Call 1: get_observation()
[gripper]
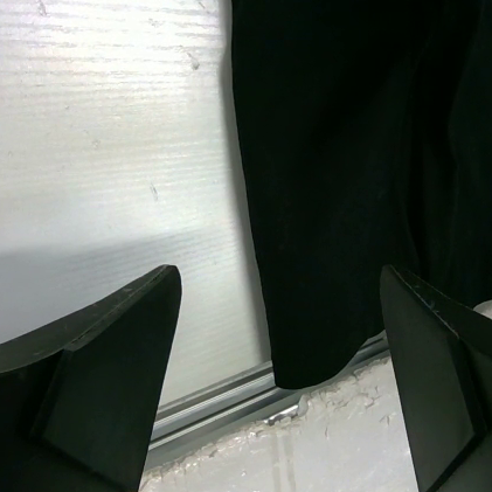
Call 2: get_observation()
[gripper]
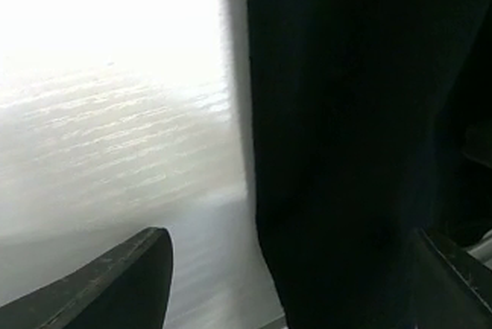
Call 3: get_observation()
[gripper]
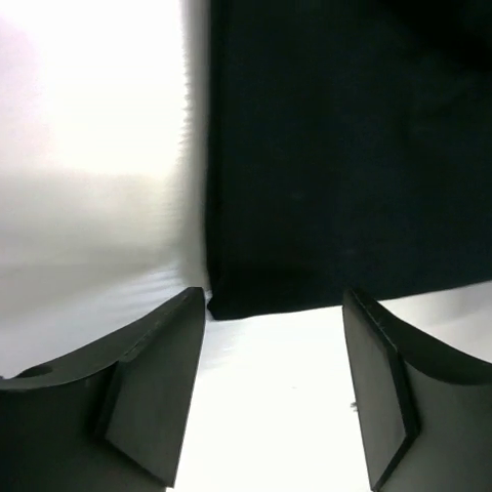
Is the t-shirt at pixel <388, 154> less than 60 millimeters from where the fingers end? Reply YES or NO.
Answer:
NO
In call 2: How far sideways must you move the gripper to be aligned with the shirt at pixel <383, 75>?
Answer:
right: 26 millimeters
